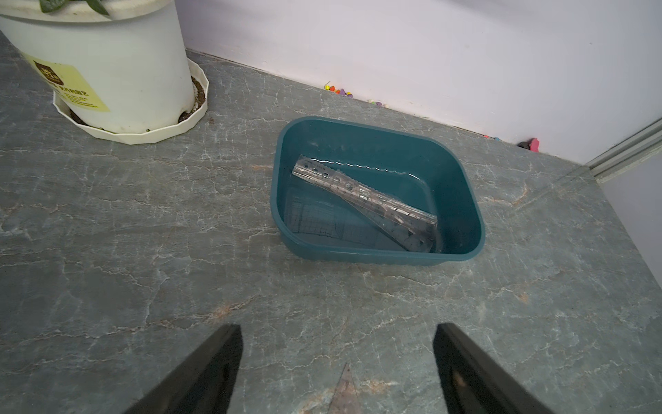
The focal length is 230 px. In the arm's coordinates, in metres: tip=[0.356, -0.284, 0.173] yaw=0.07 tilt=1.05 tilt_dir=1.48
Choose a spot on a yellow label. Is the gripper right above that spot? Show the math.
Yellow label: pixel (68, 85)
Going straight down, the gripper lands at: (290, 350)
Offset right in the picture ≈ -0.239 m
Offset up in the picture ≈ 0.200 m
Picture right, in the arm's axes = (cos(yaw), sin(yaw)) = (cos(0.07), sin(0.07)) = (0.998, 0.070)
Picture up, in the arm's axes = (-sin(yaw), cos(yaw)) = (-0.070, 0.998)
Move = offset right · picture right + offset up · picture up = -0.239 · (0.998, 0.070) + 0.200 · (-0.070, 0.998) = (-0.253, 0.183) m
New position = tip + move = (0.356, -0.284) + (-0.253, 0.183) = (0.103, -0.101) m
Length of the move = √((-0.253)² + 0.183²) = 0.312 m
Lined up (within 0.02 m)? 0.312 ≥ 0.02, so no
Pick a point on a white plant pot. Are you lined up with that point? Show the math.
White plant pot: pixel (118, 68)
Going straight down, the gripper lands at: (290, 350)
Offset right in the picture ≈ -0.193 m
Offset up in the picture ≈ 0.211 m
Picture right, in the arm's axes = (cos(yaw), sin(yaw)) = (cos(0.07), sin(0.07)) = (0.998, 0.070)
Picture up, in the arm's axes = (-sin(yaw), cos(yaw)) = (-0.070, 0.998)
Move = offset right · picture right + offset up · picture up = -0.193 · (0.998, 0.070) + 0.211 · (-0.070, 0.998) = (-0.207, 0.197) m
New position = tip + move = (0.356, -0.284) + (-0.207, 0.197) = (0.149, -0.087) m
Length of the move = √((-0.207)² + 0.197²) = 0.286 m
Lined up (within 0.02 m)? 0.286 ≥ 0.02, so no
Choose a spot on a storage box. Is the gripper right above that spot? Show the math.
Storage box: pixel (462, 215)
Going straight down, the gripper lands at: (290, 350)
Offset right in the picture ≈ 0.201 m
Offset up in the picture ≈ 0.140 m
Picture right, in the arm's axes = (cos(yaw), sin(yaw)) = (cos(0.07), sin(0.07)) = (0.998, 0.070)
Picture up, in the arm's axes = (-sin(yaw), cos(yaw)) = (-0.070, 0.998)
Move = offset right · picture right + offset up · picture up = 0.201 · (0.998, 0.070) + 0.140 · (-0.070, 0.998) = (0.191, 0.154) m
New position = tip + move = (0.356, -0.284) + (0.191, 0.154) = (0.547, -0.130) m
Length of the move = √(0.191² + 0.154²) = 0.245 m
Lined up (within 0.02 m)? 0.245 ≥ 0.02, so no
